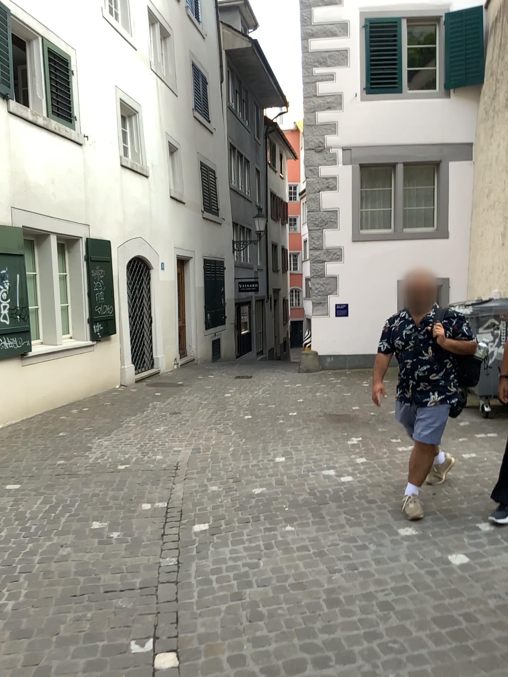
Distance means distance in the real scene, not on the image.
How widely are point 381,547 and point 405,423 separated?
0.88 meters

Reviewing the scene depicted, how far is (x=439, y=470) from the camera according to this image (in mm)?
4234

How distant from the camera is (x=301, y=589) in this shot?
2834 mm

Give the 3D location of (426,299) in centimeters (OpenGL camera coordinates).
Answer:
(114, 21, -370)

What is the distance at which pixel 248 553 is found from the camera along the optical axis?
3.33m

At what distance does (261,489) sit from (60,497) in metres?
1.60

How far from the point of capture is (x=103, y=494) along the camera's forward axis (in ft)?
14.9

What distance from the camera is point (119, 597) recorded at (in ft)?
9.55

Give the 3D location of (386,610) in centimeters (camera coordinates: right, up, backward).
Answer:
(61, -128, -258)

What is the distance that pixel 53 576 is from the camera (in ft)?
10.3

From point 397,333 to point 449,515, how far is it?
122 cm

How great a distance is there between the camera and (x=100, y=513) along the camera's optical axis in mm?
4125

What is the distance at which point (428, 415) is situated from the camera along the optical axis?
12.3 feet

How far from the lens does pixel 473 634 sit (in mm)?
2336

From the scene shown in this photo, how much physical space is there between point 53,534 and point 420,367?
269cm

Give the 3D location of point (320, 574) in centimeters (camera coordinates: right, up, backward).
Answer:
(36, -129, -298)

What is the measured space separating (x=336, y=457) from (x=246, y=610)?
2.42 m
